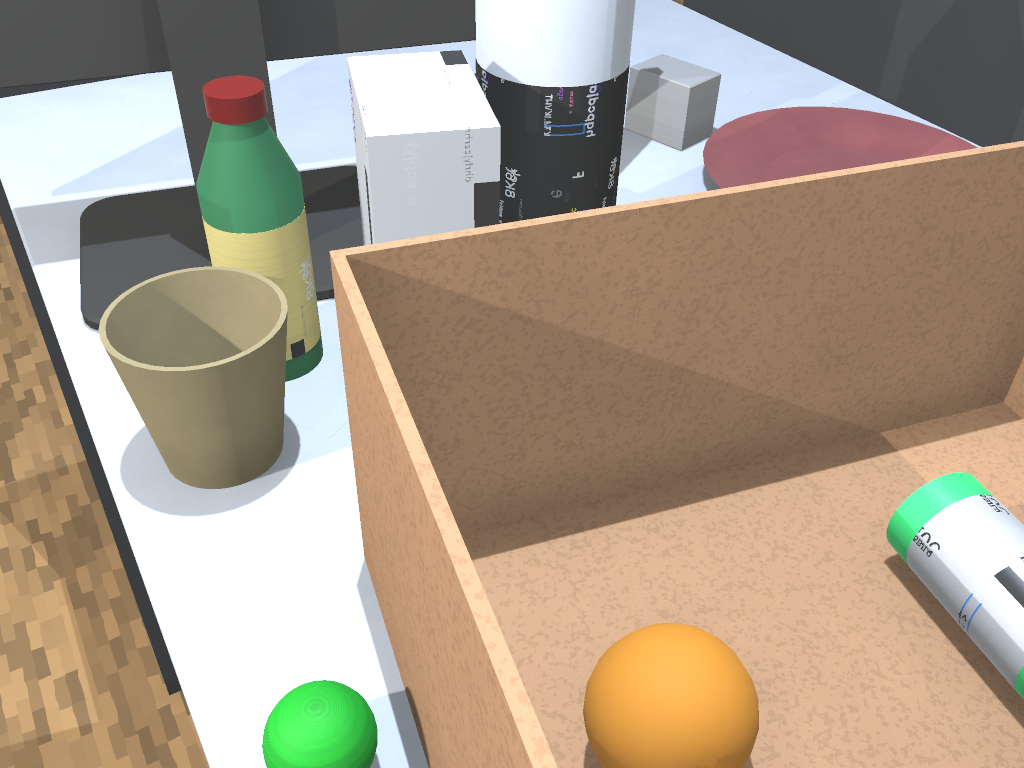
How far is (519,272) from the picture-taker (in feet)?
1.27

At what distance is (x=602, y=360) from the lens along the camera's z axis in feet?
1.42

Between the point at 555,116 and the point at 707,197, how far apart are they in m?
0.16

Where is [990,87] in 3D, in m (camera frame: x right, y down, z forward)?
(0.441, -0.273, 0.893)

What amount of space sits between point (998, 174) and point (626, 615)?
0.867ft

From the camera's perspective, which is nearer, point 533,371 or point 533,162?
point 533,371

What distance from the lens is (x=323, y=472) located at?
1.669 ft

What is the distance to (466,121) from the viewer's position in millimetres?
440

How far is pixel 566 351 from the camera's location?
16.58 inches

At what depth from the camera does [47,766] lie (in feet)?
4.41

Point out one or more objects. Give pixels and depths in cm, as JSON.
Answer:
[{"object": "bottle", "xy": [258, 209], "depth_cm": 49.6}, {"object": "cup", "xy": [213, 401], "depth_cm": 45.1}]

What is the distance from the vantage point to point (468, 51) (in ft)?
3.24

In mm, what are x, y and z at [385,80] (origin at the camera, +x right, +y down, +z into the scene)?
(-62, -149, 476)

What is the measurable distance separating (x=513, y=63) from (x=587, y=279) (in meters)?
0.18

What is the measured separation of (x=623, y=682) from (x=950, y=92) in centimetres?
80.0

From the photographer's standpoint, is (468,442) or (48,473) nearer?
(468,442)

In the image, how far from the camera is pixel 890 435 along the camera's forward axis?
53.6cm

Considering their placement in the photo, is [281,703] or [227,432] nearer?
[281,703]
